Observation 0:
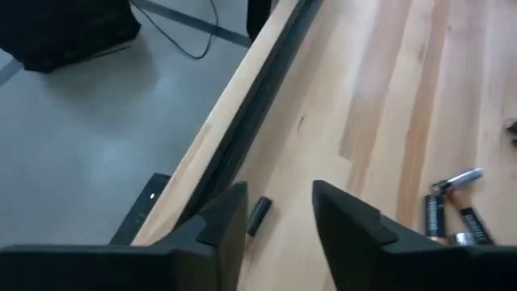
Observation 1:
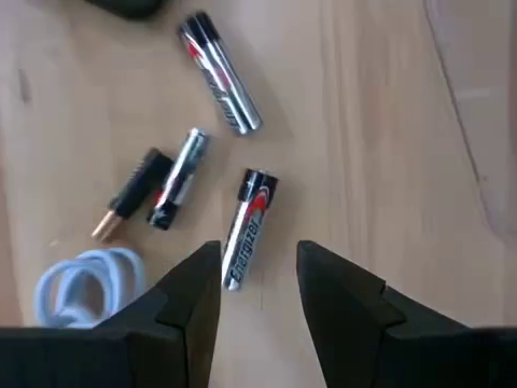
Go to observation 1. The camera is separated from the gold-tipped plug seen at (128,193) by fourteen centimetres.
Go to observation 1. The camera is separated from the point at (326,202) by sixteen centimetres.
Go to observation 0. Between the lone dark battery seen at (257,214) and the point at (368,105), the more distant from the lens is the point at (368,105).
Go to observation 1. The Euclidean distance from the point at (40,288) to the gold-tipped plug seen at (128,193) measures five centimetres.
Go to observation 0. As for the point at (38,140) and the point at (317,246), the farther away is the point at (38,140).
